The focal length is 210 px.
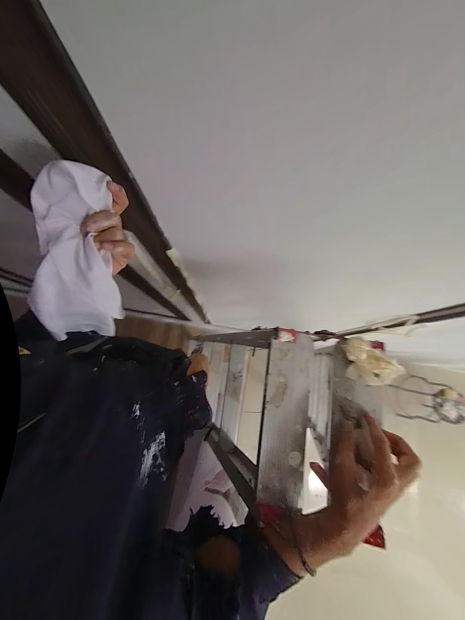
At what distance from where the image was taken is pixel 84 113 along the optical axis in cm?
26.1

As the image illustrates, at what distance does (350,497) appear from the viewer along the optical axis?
0.930 ft

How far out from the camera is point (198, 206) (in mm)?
513

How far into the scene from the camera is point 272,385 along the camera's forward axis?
36.2cm

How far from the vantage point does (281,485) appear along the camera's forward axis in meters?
0.336

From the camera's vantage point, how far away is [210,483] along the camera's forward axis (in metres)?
0.704

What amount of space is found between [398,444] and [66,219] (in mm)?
557

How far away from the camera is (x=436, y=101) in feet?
1.180

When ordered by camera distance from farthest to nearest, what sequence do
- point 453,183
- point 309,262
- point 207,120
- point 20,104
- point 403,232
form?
1. point 309,262
2. point 403,232
3. point 453,183
4. point 207,120
5. point 20,104

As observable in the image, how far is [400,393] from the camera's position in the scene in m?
2.084

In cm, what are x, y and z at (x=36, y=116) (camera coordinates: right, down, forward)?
(-24.8, -24.5, 26.4)

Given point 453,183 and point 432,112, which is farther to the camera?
point 453,183

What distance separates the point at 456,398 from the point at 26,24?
8.445ft

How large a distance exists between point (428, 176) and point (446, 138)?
0.063 metres

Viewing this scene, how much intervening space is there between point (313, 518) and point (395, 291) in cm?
63.1

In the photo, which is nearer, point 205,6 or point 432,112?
point 205,6

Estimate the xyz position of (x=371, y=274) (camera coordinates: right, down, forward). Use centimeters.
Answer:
(41.6, -10.7, 62.4)

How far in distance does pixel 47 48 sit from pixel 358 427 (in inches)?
23.75

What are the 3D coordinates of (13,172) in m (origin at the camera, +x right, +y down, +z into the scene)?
(-0.385, -0.242, 0.367)

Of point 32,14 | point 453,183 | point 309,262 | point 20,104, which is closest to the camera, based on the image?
point 32,14

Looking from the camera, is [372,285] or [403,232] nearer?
[403,232]

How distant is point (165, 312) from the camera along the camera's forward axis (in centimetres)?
169.2

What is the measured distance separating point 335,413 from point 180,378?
1.096 feet
